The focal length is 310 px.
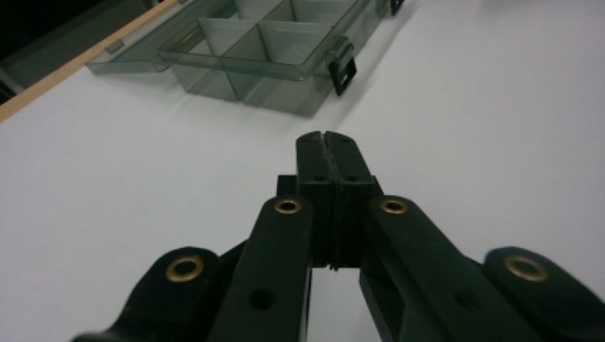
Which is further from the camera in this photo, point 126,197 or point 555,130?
point 126,197

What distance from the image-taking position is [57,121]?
28.0cm

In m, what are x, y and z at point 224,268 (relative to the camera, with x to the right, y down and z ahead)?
(-0.017, 0.021, 0.066)

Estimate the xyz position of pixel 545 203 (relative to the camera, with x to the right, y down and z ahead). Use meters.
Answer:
(0.113, 0.015, 0.143)

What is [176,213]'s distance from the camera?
0.184m

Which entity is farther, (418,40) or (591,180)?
(418,40)

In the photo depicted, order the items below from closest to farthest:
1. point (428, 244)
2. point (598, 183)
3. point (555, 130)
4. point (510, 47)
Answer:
point (428, 244)
point (598, 183)
point (555, 130)
point (510, 47)

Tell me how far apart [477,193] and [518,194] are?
0.060ft

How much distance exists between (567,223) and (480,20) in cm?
18.7

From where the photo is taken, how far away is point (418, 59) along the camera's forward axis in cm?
23.2

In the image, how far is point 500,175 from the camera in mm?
157

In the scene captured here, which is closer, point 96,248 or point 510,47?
point 96,248

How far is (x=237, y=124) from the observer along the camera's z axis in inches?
8.87

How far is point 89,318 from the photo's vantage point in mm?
150

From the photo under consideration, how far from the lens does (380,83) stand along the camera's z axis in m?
0.223

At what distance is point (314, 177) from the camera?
86 mm

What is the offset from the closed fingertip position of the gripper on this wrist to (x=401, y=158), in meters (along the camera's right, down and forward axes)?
(0.047, -0.009, 0.065)

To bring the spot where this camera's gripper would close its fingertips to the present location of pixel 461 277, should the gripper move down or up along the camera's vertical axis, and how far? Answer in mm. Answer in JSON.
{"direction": "down", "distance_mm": 17}

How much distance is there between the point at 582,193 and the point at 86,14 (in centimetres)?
188.5

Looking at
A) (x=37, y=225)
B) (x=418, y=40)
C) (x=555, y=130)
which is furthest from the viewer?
(x=418, y=40)

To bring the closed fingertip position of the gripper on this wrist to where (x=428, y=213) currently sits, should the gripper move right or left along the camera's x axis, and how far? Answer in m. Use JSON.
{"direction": "right", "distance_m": 0.052}

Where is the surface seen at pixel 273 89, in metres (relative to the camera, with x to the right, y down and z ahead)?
(-0.019, -0.055, 0.207)

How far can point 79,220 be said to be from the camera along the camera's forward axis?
19.5 cm

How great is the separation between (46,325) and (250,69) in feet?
0.575

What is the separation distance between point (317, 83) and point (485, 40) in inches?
5.45

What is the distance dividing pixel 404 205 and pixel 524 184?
11.1cm

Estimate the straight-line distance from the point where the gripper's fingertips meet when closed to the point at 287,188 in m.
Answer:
0.024
